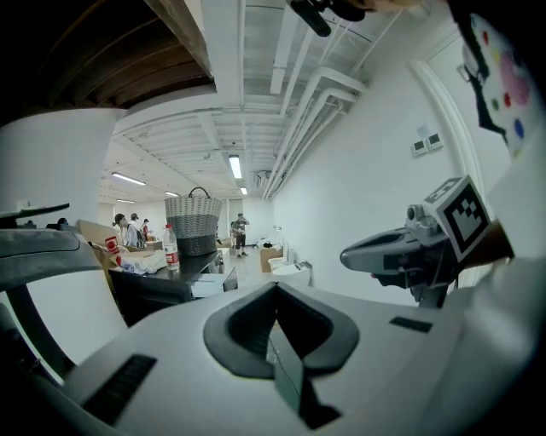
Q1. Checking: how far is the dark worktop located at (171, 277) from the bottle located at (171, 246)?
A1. about 0.15 metres

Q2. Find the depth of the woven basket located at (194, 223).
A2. about 0.78 metres

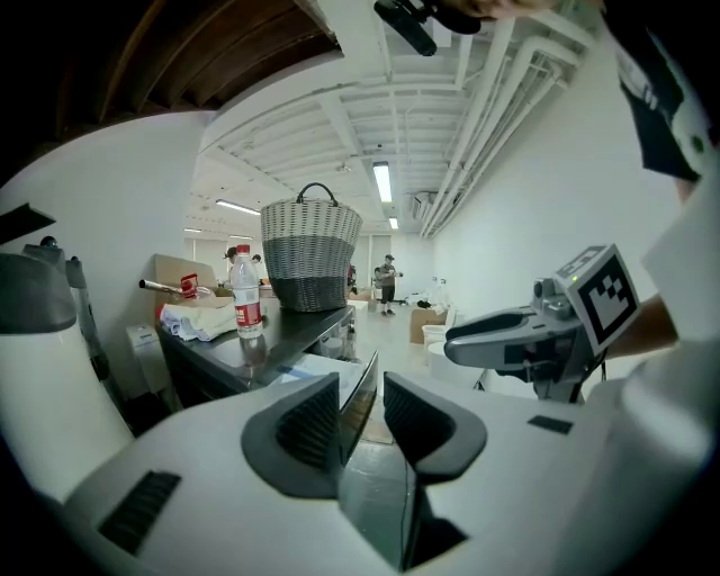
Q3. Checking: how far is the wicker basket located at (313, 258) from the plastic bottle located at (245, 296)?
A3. about 0.29 metres

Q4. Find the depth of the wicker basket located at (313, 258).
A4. about 0.59 metres

